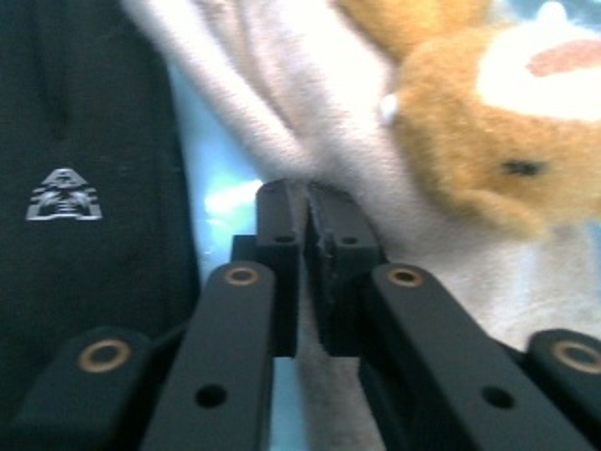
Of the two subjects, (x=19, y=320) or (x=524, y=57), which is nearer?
(x=524, y=57)

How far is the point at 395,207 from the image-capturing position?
79 mm

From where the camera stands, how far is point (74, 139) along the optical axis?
9.4cm

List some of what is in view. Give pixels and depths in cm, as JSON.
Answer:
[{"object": "black glove", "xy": [15, 188], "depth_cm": 8.9}, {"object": "tan teddy bear", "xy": [523, 121], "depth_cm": 6.6}]

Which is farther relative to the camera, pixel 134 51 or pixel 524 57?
pixel 134 51

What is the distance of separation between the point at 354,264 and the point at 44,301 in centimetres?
7.0

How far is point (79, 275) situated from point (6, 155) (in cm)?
3.3

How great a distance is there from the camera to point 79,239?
0.303 ft

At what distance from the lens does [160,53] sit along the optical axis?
0.107 m

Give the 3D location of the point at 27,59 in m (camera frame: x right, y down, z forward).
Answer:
(-0.066, -0.040, 0.093)

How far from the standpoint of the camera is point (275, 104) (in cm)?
8.8

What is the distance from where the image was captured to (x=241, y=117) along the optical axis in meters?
0.088

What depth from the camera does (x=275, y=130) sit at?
0.088 m

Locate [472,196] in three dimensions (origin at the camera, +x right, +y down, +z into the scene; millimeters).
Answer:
(29, -5, 72)

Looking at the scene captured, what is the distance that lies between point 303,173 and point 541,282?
0.055m

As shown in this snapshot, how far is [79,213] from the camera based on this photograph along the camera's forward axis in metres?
0.093

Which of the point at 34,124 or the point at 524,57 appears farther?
the point at 34,124
